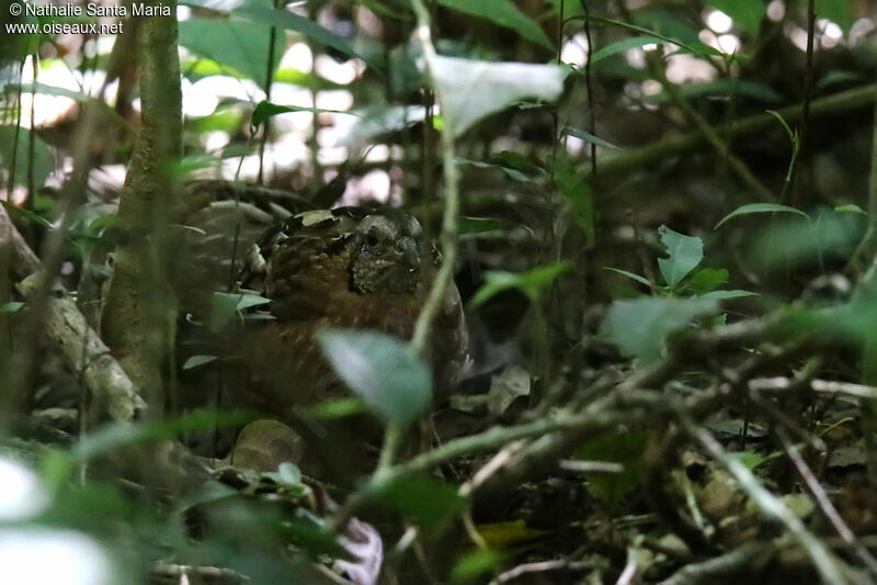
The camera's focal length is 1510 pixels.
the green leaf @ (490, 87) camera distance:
26.2 inches
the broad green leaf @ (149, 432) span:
3.1 inches
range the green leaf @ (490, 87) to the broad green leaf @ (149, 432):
8.3 inches
